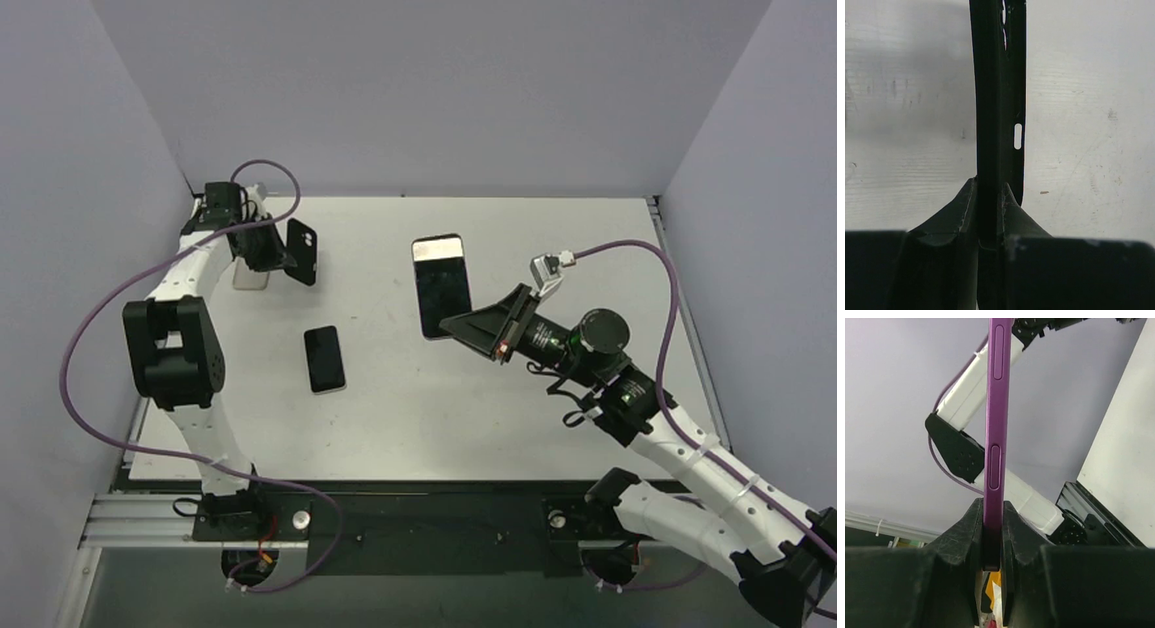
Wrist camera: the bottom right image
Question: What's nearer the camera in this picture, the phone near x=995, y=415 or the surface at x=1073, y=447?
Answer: phone near x=995, y=415

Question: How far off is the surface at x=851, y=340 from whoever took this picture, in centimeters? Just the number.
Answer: 61.7

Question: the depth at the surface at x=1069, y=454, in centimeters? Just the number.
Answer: 79.6

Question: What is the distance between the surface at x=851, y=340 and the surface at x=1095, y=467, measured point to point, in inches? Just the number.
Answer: 27.7

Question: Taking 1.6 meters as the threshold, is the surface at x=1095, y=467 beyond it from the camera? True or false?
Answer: false

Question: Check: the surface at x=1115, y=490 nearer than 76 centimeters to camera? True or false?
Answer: true

